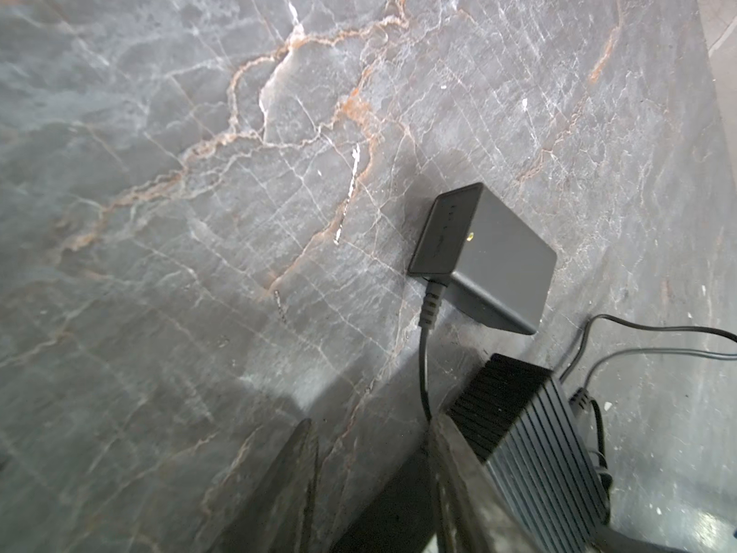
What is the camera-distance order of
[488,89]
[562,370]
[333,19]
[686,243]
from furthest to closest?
[686,243] > [562,370] > [488,89] > [333,19]

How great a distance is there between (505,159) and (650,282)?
0.578 feet

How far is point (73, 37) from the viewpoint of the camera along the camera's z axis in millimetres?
72

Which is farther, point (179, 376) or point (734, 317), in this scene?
point (734, 317)

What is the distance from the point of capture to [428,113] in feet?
0.417

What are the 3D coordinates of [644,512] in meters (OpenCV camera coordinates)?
(0.187, 0.149, 0.214)

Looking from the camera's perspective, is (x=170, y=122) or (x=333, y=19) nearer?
(x=170, y=122)

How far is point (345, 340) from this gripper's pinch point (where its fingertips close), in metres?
0.029

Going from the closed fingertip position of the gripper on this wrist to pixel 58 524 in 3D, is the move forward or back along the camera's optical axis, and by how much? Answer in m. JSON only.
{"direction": "back", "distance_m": 0.025}

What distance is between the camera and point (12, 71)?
0.222 ft

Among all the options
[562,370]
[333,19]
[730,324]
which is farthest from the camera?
[730,324]

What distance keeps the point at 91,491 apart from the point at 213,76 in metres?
0.103

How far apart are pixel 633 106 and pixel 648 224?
0.086m

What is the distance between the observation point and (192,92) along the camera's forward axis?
0.085 meters

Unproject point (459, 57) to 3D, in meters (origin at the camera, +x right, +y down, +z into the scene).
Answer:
(0.042, -0.094, 0.137)

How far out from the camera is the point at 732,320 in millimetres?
335

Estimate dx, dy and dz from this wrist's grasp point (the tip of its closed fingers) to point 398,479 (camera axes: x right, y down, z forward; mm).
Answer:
(10, 20, 16)

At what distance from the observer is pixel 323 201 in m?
0.104

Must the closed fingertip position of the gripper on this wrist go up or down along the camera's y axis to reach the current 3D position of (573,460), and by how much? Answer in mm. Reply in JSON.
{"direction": "down", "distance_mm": 18}

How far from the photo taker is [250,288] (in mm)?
92

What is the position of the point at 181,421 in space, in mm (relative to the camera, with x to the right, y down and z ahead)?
(-49, 35, 83)

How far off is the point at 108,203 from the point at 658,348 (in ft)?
1.087

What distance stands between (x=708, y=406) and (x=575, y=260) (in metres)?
0.248

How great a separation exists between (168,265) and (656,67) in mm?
387

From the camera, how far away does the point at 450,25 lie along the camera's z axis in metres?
0.135

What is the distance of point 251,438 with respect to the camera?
0.092 meters
